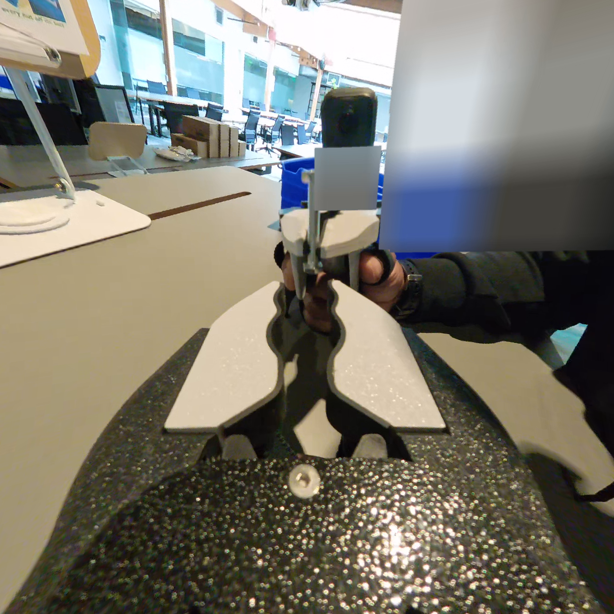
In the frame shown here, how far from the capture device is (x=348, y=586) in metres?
0.038

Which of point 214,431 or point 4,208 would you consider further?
point 4,208

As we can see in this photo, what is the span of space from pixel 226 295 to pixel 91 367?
0.131 metres

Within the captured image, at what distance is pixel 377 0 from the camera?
4.395m

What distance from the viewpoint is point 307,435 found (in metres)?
0.182

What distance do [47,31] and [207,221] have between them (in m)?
0.249

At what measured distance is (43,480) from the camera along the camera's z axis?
134 millimetres

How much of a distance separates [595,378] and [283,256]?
33.7 cm

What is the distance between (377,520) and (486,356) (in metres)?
0.320

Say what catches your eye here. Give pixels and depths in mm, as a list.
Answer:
- bolt (313, 226): 122 mm
- stand (67, 216): 321 mm
- desk (133, 298): 248 mm

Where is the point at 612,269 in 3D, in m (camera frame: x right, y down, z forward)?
(0.310, -0.038, 0.262)

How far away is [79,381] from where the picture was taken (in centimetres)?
17.6

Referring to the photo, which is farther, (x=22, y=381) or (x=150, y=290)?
(x=150, y=290)

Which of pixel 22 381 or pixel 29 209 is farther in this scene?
pixel 29 209

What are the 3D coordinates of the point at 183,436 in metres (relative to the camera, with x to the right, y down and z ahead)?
(-0.029, 0.031, 0.061)

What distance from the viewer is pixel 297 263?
165mm

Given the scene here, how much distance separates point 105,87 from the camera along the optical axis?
1.888m

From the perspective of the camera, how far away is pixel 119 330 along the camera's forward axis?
0.709 feet
